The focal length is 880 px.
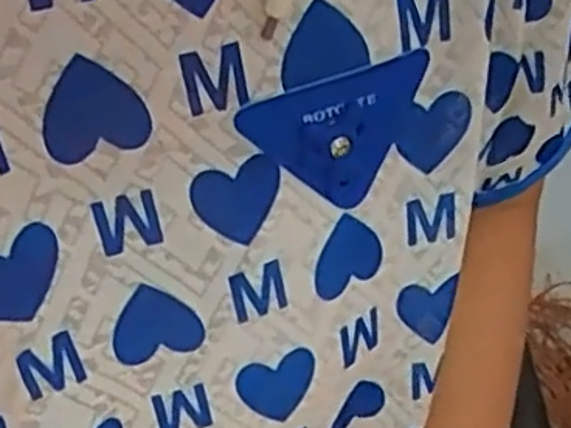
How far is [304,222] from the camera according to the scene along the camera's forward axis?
0.264 metres

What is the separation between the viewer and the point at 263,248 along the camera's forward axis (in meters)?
0.263

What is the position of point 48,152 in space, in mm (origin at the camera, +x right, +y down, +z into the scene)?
(-59, -15, 222)

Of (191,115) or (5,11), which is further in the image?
(191,115)

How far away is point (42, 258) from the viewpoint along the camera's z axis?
23.7 cm

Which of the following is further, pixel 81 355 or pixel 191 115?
pixel 81 355

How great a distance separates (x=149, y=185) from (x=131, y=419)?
0.269ft

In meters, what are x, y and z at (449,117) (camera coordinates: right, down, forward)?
(0.051, -0.030, 0.269)

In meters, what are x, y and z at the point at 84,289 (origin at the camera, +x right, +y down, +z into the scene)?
(-0.056, 0.021, 0.248)

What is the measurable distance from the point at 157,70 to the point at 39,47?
30 mm

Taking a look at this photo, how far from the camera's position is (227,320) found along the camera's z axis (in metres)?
0.269

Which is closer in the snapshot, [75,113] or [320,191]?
[75,113]

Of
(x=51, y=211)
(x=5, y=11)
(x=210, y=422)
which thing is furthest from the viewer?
(x=210, y=422)

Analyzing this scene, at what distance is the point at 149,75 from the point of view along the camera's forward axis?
0.729ft

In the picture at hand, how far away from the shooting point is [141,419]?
0.910 feet

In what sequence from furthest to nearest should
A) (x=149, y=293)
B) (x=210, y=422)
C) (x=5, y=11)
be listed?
1. (x=210, y=422)
2. (x=149, y=293)
3. (x=5, y=11)

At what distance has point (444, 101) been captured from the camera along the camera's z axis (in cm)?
26.6

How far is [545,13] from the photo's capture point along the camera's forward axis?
0.947ft

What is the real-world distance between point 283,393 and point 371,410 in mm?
56

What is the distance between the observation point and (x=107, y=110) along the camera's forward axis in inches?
8.76

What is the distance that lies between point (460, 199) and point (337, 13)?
0.084 metres

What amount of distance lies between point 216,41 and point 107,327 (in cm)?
9.0

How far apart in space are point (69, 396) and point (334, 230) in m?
0.092
